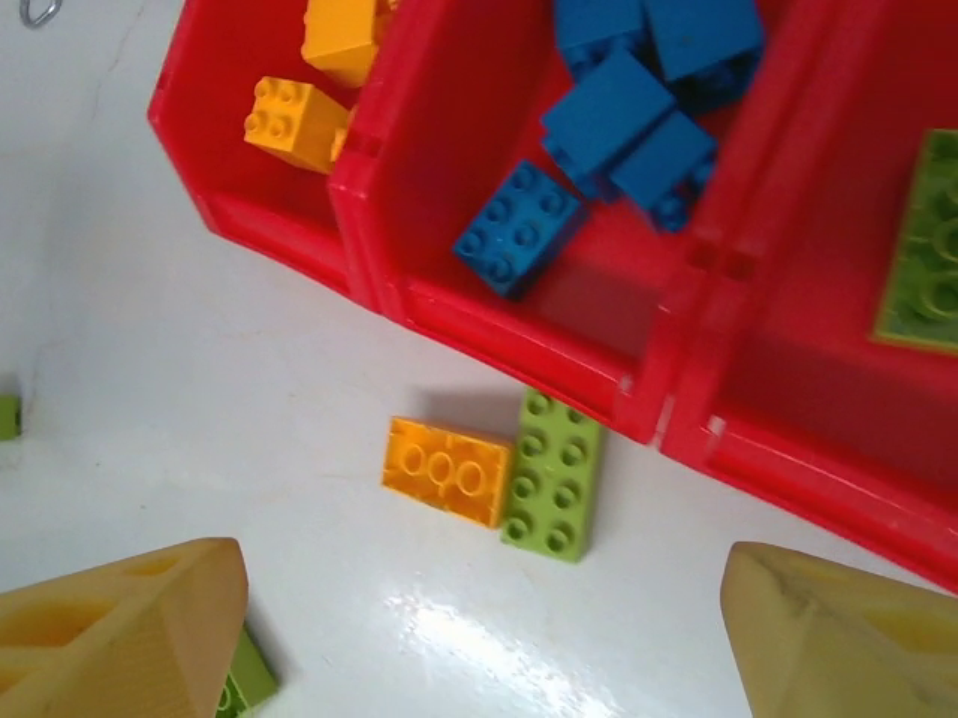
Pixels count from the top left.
1. how much distance between gripper fingers and the light-green lego at column 250, row 684
In cm, please.
24.9
2. How far is the red tray at column 830, row 422 displaced sideways from the gripper fingers? In cm, please.
11.8 to the right
3. how much further does the gripper need to advance to be level with the green lego at column 560, row 442
In cm, please.
11.7
4. What's the camera depth reading for the red tray at column 830, row 422? In cm, please.
19.9
5. fingertips to the orange lego at column 454, row 471, forward component along the approach axis only? In cm, please.
12.1
6. Which side would I find the green lego at column 560, row 442 on relative to my fingers, left or right?
right
